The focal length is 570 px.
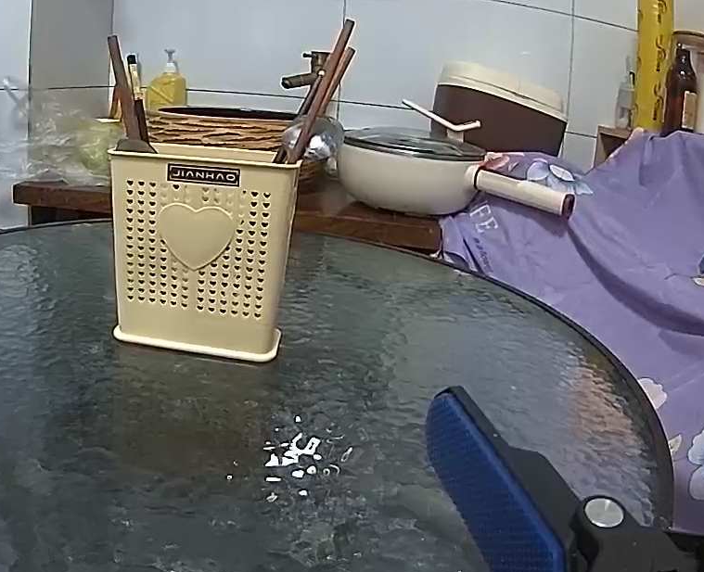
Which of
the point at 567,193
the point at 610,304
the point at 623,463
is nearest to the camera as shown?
the point at 623,463

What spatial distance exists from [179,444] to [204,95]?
1.183 meters

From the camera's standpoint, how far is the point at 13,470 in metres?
0.267

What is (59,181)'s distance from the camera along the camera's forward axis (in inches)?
38.30

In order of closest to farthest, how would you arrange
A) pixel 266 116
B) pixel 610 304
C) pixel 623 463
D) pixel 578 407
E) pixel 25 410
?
pixel 25 410
pixel 623 463
pixel 578 407
pixel 610 304
pixel 266 116

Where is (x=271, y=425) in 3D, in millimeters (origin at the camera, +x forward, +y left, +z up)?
(368, 50, -92)

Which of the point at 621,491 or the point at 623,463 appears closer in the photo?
the point at 621,491

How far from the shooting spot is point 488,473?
10.1cm

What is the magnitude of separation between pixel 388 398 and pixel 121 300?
0.223 metres

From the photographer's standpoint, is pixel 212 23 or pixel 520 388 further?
pixel 212 23

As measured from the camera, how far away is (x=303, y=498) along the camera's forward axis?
0.999ft

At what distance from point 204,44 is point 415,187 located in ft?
2.330

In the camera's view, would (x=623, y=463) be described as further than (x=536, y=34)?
No

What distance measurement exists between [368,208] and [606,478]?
29.56 inches

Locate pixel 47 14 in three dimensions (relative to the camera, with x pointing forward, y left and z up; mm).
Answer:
(939, 593, 553)

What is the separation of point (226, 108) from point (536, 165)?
691 millimetres

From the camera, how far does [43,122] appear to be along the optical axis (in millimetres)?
960

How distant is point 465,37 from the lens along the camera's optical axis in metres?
1.301

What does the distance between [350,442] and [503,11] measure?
125.8 centimetres

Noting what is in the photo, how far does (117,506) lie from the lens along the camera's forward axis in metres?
0.265

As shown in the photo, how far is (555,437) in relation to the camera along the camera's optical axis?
0.394m

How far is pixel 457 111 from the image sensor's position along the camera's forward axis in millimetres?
1139

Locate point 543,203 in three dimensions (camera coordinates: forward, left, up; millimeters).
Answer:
(903, -321, 126)
